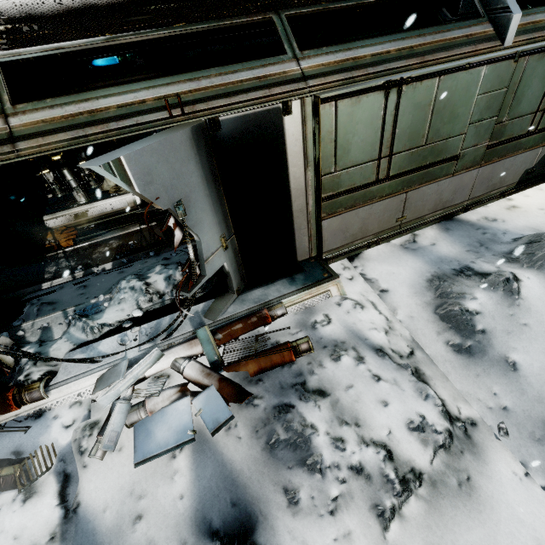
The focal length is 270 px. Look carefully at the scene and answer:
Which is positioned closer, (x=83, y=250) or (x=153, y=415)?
(x=153, y=415)

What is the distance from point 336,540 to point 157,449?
2.13 m

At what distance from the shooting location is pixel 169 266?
18.9 ft

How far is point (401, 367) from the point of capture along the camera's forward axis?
11.3ft

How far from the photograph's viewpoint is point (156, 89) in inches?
133

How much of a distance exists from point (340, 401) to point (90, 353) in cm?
379

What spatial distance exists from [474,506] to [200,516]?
2.88 meters

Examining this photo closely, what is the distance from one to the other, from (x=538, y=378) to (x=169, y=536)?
4830 millimetres

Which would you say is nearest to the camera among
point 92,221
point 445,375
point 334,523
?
point 334,523

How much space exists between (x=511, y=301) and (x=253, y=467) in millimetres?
4344

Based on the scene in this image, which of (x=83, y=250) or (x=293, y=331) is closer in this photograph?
(x=293, y=331)

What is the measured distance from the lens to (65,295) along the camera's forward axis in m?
6.14

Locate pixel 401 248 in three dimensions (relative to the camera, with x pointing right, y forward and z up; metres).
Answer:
(2.64, 5.57, 0.50)

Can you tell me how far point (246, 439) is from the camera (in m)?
3.29

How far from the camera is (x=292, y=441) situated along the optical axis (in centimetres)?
297

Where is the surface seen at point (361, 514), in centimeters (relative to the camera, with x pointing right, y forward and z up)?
(84, 259, -230)

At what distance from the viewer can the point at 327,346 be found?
3.95 metres

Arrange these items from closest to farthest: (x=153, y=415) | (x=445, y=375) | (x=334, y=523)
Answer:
(x=334, y=523), (x=153, y=415), (x=445, y=375)

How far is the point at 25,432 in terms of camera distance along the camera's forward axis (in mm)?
3455

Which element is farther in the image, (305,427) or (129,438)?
(129,438)

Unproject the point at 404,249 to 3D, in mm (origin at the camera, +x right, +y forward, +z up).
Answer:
(2682, 5520, 457)

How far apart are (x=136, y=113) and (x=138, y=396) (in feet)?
11.8

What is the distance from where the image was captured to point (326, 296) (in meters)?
4.77
